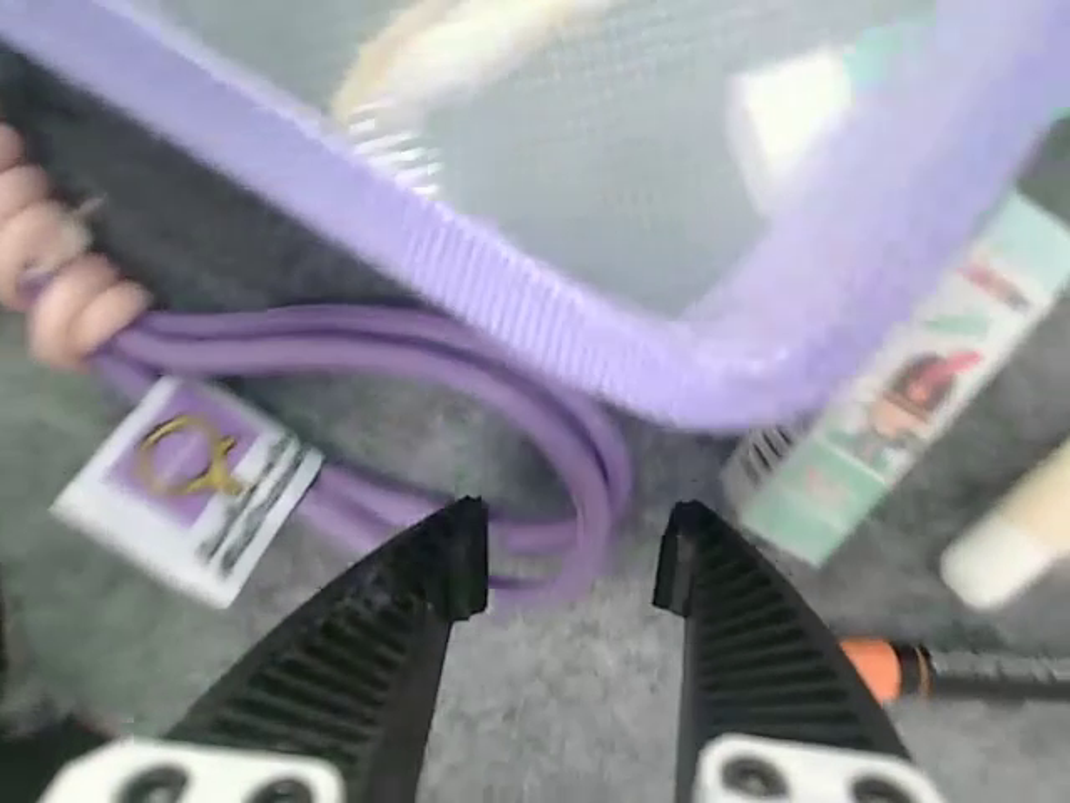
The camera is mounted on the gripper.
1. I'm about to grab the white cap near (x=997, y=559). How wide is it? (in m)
It's about 0.016 m across.
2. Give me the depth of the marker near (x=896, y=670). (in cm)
The marker near (x=896, y=670) sits about 13.6 cm away.
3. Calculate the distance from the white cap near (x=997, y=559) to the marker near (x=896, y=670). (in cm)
Approximately 2.6 cm.
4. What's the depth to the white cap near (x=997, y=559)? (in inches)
Around 5.0 in.
